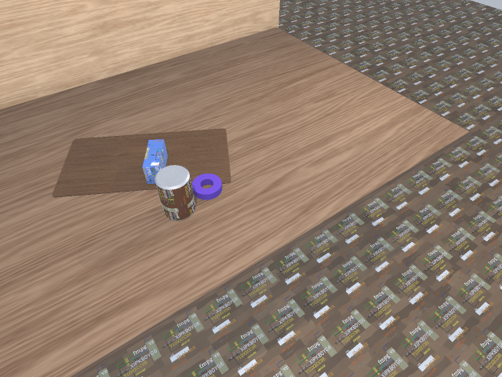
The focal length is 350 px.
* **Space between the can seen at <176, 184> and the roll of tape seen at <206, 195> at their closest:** 0.014 m
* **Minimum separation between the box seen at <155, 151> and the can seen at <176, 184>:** 0.061 m
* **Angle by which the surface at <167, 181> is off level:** 0°
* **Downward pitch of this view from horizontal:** 46°
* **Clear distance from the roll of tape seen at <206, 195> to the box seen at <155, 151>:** 0.080 m
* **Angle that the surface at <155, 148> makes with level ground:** 0°
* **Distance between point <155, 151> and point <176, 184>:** 0.191 m
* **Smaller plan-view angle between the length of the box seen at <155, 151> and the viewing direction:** 3°
